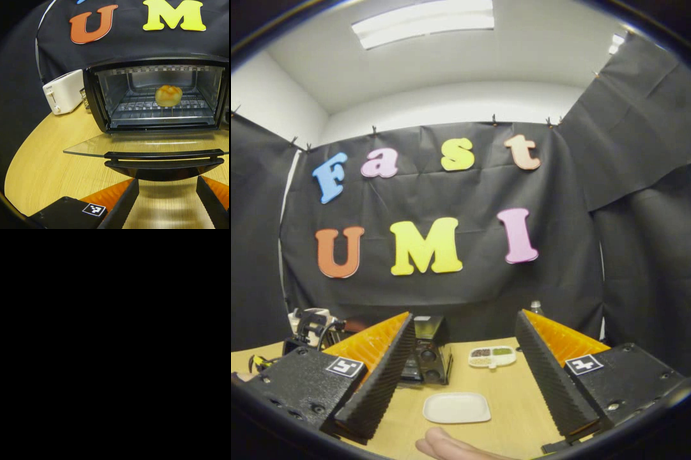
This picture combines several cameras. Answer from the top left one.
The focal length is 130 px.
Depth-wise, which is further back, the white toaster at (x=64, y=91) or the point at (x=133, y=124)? The white toaster at (x=64, y=91)
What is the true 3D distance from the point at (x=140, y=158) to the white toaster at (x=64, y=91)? ~452 millimetres
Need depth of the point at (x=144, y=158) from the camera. ~118 millimetres
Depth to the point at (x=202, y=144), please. ~215 millimetres
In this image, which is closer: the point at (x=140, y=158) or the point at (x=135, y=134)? The point at (x=140, y=158)
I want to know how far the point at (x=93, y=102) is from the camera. ~270 millimetres
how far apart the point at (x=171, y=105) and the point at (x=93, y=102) ~177 millimetres
